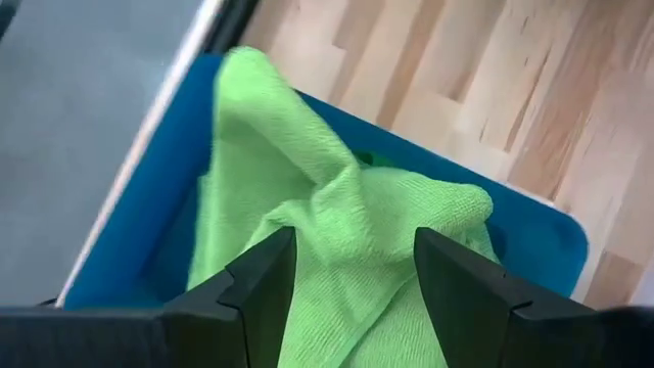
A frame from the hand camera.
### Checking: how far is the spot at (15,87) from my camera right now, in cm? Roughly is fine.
121

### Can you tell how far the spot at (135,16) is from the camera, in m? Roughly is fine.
1.20

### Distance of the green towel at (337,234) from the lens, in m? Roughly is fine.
0.14

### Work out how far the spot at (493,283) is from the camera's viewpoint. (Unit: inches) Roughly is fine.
3

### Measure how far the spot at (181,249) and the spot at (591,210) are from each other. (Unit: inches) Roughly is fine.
12

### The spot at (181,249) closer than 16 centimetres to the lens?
no

